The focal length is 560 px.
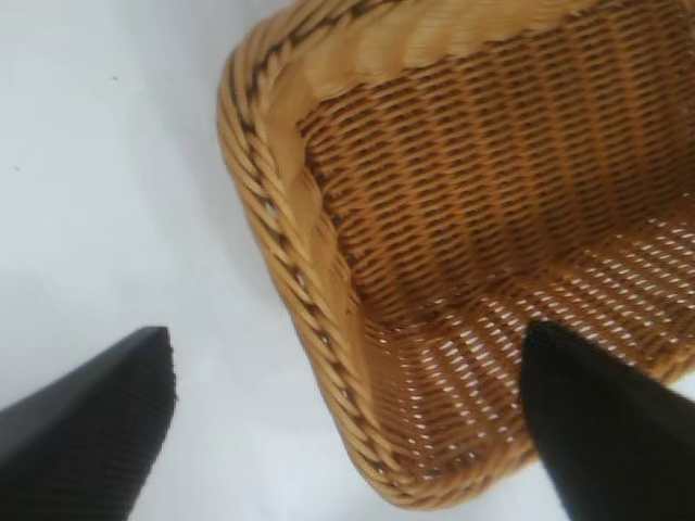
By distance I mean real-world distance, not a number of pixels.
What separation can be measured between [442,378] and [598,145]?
145 millimetres

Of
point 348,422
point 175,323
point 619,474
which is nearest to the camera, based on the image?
point 619,474

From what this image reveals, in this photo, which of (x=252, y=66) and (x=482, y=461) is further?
(x=482, y=461)

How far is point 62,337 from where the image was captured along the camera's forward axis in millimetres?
254

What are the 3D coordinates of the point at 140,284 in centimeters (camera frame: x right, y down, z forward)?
(-9.8, 1.8, 25.9)

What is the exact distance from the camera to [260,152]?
167 mm

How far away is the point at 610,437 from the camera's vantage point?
8.8 centimetres

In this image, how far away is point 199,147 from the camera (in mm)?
254

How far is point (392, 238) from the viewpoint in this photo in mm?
271

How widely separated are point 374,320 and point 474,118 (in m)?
0.109

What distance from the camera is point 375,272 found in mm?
273

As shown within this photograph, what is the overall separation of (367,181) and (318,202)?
1.06 inches

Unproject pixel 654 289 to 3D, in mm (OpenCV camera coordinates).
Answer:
(143, 21, 269)

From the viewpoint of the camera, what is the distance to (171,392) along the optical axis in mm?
123

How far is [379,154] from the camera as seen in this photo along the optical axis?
0.852 ft

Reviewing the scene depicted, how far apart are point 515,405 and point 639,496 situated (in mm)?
163

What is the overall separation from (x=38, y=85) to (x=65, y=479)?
20.2cm

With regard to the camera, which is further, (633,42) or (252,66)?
(633,42)

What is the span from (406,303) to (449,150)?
78mm

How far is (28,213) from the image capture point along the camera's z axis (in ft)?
0.787

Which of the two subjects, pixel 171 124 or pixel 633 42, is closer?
pixel 171 124

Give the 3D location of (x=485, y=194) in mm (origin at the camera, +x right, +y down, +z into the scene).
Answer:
(66, -26, 281)

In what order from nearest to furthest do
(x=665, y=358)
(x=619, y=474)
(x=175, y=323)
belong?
(x=619, y=474)
(x=665, y=358)
(x=175, y=323)
